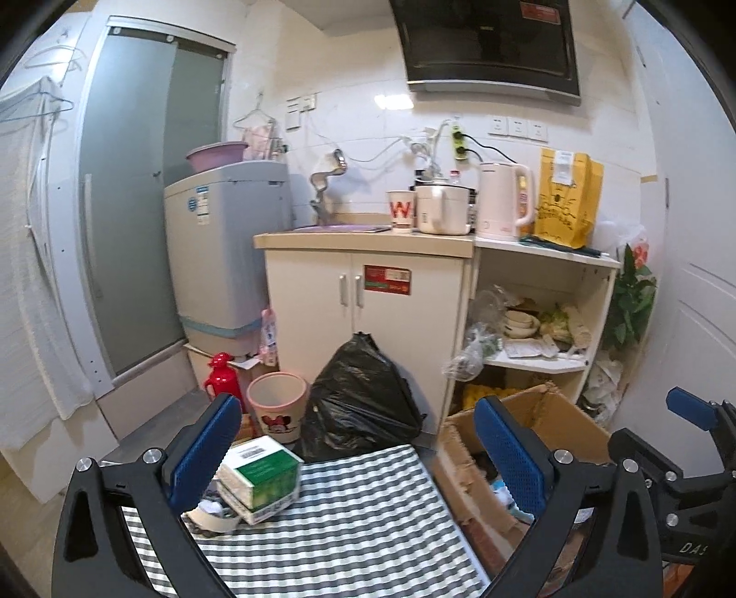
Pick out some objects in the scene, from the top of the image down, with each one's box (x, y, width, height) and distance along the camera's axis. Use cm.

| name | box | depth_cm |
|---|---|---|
| purple plastic basin | [186, 141, 62, 33] | 97.5 |
| yellow paper bag | [535, 148, 69, 101] | 64.7 |
| gray washing machine | [165, 161, 128, 196] | 88.1 |
| pink electric kettle | [476, 163, 61, 78] | 71.4 |
| white paper cup | [387, 191, 29, 42] | 77.1 |
| black garbage bag | [295, 333, 129, 130] | 84.3 |
| red thermos | [203, 353, 44, 61] | 98.6 |
| white paper cup | [246, 372, 62, 72] | 108.2 |
| cardboard box | [432, 383, 178, 192] | 21.6 |
| green and white box | [218, 436, 85, 78] | 28.5 |

